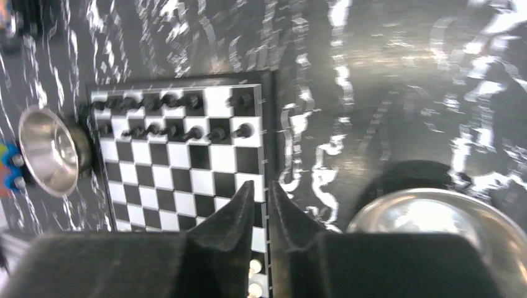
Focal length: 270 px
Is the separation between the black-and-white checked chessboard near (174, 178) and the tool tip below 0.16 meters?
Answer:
Nope
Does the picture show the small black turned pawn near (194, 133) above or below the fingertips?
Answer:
Above
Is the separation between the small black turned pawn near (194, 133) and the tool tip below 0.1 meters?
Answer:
Nope
